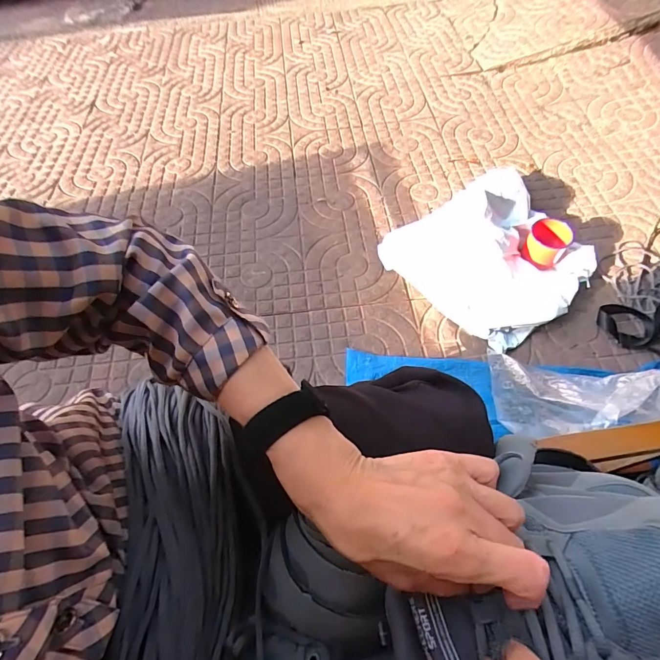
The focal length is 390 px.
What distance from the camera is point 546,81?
1.454 m

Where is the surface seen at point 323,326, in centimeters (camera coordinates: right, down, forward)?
(-1.6, -0.9, 92.6)

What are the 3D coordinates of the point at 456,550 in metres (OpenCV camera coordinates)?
(0.064, 0.112, 0.199)

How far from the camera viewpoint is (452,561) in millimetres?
198

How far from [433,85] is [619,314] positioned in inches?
45.97

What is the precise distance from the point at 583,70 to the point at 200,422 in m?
1.839

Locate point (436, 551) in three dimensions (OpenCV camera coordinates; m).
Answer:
(0.055, 0.114, 0.201)

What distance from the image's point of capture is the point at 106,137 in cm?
142.2

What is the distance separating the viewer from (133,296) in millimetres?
251

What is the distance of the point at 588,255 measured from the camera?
38.77 inches

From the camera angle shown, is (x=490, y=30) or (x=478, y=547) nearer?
(x=478, y=547)

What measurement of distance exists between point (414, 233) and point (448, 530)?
87.8 cm

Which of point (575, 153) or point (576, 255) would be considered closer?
point (576, 255)

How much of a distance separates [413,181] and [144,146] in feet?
3.157

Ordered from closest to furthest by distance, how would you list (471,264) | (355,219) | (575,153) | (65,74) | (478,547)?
(478,547)
(471,264)
(355,219)
(575,153)
(65,74)

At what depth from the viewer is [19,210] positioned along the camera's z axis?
21.8 cm

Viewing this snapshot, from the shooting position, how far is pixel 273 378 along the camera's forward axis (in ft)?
0.832

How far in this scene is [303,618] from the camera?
0.300m

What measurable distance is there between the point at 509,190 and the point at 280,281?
63.9 centimetres

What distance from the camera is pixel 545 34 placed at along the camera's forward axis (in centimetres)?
151.6

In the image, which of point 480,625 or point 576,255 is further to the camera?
point 576,255

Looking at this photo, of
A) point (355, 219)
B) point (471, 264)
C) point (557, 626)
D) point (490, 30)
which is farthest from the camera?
point (490, 30)

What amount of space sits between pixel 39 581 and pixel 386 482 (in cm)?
20.0
